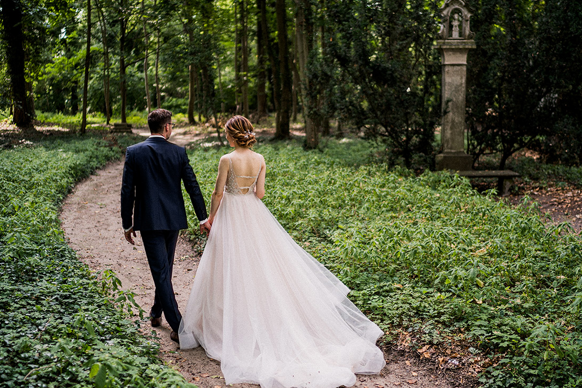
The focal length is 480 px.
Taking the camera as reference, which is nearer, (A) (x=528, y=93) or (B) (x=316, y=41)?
(A) (x=528, y=93)

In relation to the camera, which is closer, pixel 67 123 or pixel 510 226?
pixel 510 226

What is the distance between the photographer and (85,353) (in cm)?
325

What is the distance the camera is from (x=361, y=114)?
43.0 feet

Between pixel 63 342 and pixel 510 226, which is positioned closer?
pixel 63 342

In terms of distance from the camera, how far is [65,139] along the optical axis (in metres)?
18.7

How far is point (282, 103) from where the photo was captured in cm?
1987

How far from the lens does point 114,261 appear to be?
23.0ft

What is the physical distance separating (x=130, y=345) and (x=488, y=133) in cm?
1241

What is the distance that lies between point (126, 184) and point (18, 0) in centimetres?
1598

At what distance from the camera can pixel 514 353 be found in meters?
3.93

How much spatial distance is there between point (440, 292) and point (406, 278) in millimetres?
489

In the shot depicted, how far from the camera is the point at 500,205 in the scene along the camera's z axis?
8279 millimetres

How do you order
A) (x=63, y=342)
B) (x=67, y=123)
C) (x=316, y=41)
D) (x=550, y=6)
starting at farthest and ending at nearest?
(x=67, y=123), (x=316, y=41), (x=550, y=6), (x=63, y=342)

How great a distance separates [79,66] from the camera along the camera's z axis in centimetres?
2658

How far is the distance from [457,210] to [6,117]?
2140 centimetres

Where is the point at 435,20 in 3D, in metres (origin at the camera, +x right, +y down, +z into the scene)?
(3.86, -4.62, 12.65)

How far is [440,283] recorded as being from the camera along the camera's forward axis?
5.23m

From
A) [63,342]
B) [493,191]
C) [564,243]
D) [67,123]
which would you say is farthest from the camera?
[67,123]

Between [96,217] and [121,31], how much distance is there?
57.9 feet

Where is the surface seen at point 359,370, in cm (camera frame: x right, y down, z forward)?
(59, 151, 405)

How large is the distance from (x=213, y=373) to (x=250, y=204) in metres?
1.57

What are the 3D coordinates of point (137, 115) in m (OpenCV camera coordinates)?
(-11.81, -6.01, 36.72)
